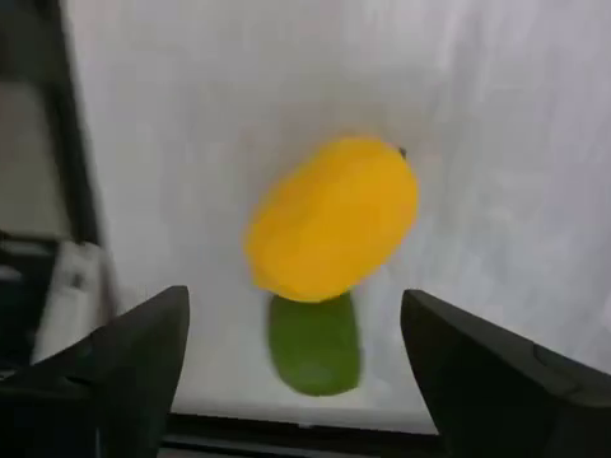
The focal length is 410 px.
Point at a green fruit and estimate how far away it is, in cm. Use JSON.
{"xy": [313, 328], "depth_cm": 16.5}
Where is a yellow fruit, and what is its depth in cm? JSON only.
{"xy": [336, 215], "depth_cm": 13.5}
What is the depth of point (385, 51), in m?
0.152
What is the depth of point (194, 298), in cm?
21.3
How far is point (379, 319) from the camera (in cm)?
20.6
